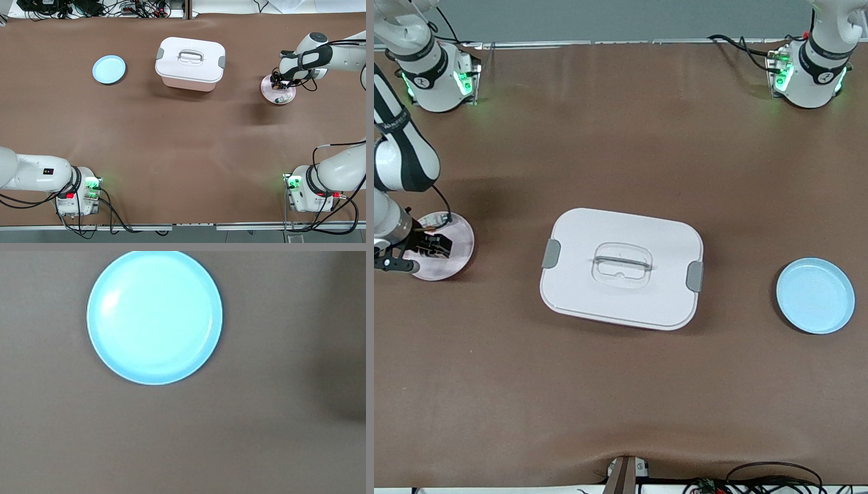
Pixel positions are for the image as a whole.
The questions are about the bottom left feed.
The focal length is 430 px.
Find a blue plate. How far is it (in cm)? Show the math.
Location: (154, 315)
Opposite edges: (86, 316), (222, 316)
Span in pixels = 222 − 86 = 136 px
Actual span ≈ 18.7 cm
Distance = focal length × actual span / span in pixels = 430 × 18.7 / 136 = 59.1 cm
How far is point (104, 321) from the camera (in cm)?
59.9
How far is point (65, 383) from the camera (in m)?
0.628
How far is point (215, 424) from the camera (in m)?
0.629
